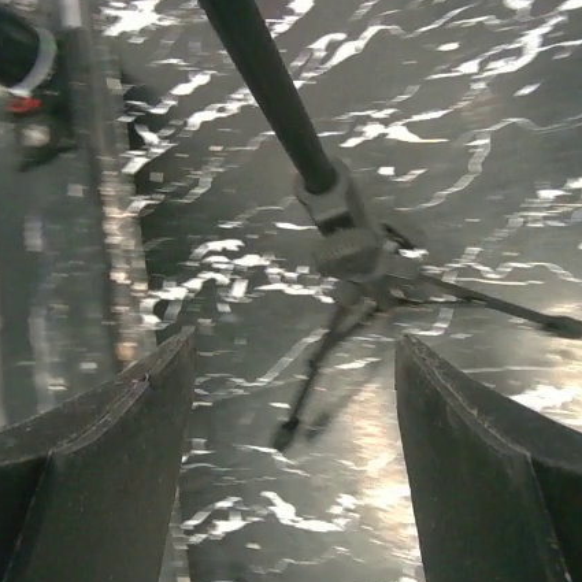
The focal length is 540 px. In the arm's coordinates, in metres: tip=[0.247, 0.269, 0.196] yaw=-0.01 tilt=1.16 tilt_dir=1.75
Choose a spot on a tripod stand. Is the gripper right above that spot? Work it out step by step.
Tripod stand: at (360, 244)
Where the gripper would land: (424, 383)
Gap right in the image: about 0.014 m (as if seen from straight overhead; perspective puts the point's pixel left of the landing spot)
Gap up in the image: about 0.034 m
Image right, in the arm's axes = (cos(yaw), sin(yaw)) = (cos(-0.01), sin(-0.01)) = (1.000, -0.010)
Image up, in the arm's axes = (-sin(yaw), cos(yaw)) = (0.010, 1.000)
Move = gap right * image right + gap up * image up = 0.014 * (1.000, -0.010) + 0.034 * (0.010, 1.000) = (0.014, 0.034) m
New position = tip + move = (0.247, 0.269) + (0.014, 0.034) = (0.261, 0.303) m
Length of the move = sqrt(0.014^2 + 0.034^2) = 0.037 m
Lined up (within 0.02 m)? 0.037 >= 0.02, so no
